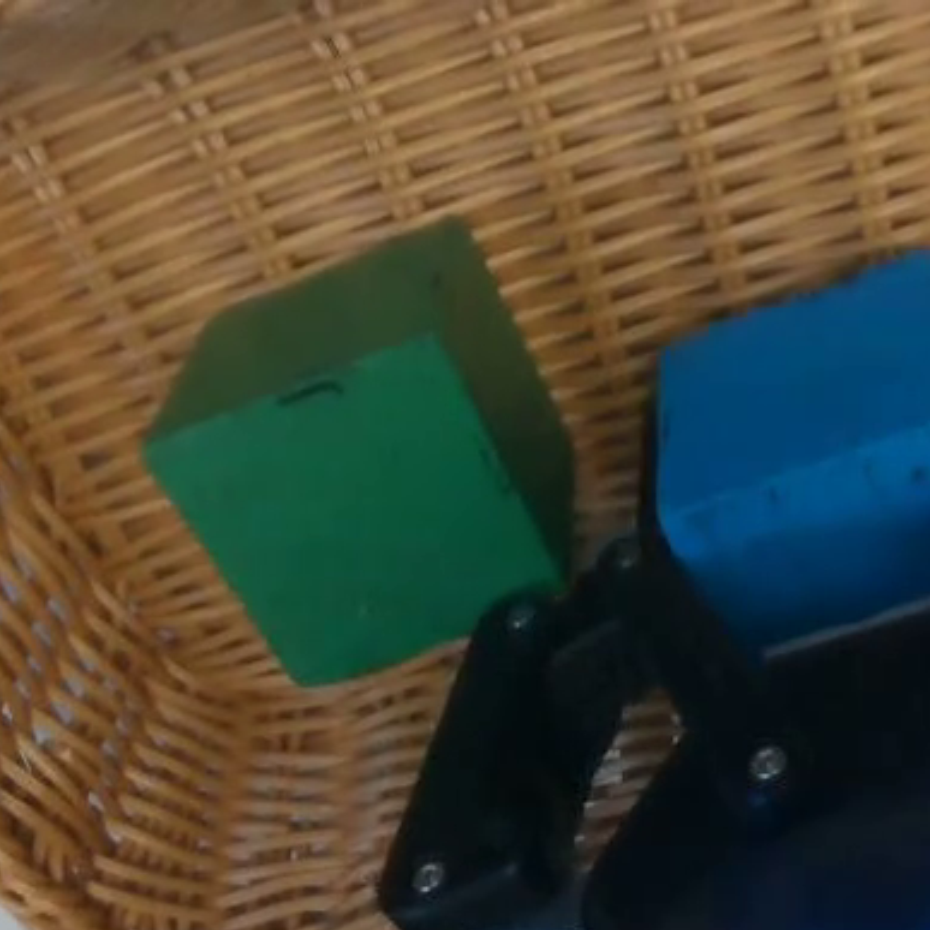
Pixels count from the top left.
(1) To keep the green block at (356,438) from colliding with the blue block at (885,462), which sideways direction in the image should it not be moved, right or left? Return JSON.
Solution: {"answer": "right"}
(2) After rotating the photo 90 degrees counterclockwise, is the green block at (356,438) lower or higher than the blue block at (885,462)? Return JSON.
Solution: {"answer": "lower"}
